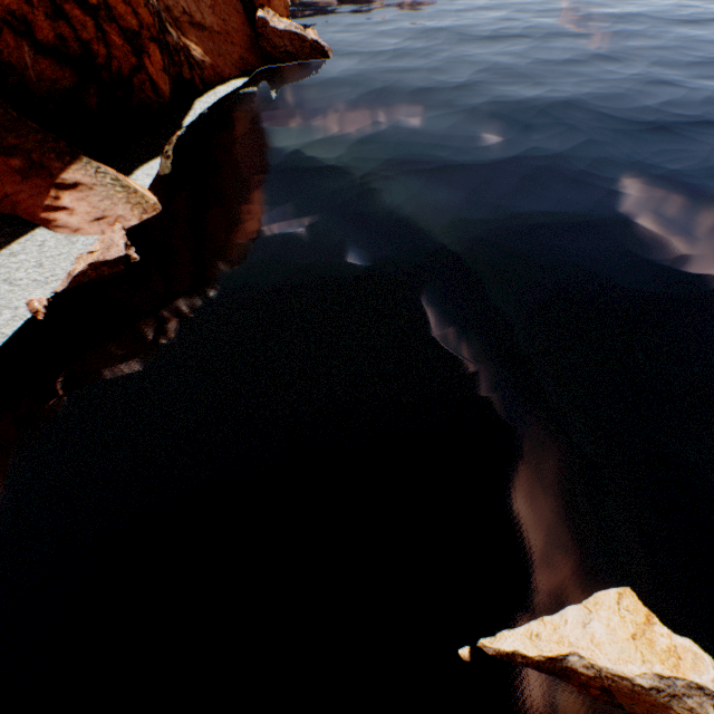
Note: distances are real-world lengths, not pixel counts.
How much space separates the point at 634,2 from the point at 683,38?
53.2 feet

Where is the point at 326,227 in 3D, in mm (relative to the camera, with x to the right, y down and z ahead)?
(-1144, -4847, 13312)

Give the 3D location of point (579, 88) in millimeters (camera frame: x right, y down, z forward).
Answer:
(13794, -16628, 22125)

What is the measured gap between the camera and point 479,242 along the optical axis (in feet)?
41.1

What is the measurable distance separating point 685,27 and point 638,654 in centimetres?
4967

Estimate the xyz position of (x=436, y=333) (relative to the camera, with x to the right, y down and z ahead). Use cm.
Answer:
(223, -67, 998)

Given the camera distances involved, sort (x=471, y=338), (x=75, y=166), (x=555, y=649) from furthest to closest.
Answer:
(x=75, y=166) > (x=471, y=338) > (x=555, y=649)

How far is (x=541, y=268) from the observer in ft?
38.1

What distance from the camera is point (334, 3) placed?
136 ft

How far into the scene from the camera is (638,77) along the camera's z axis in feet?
76.4

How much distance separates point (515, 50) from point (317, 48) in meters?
15.4

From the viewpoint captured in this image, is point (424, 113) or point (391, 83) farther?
point (391, 83)

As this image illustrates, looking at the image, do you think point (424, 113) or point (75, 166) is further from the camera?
point (424, 113)

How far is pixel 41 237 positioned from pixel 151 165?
6.44 m

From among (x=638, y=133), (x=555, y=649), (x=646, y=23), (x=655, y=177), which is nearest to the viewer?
(x=555, y=649)

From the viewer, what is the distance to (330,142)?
17.9 metres

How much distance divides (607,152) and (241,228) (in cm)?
1711

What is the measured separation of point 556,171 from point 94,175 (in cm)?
1893

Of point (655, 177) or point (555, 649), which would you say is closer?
point (555, 649)

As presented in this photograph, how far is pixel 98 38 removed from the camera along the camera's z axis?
16.7m

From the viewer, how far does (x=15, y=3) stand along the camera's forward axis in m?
14.3

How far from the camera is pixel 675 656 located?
5.13 metres

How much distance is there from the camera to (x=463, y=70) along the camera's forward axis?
81.6ft
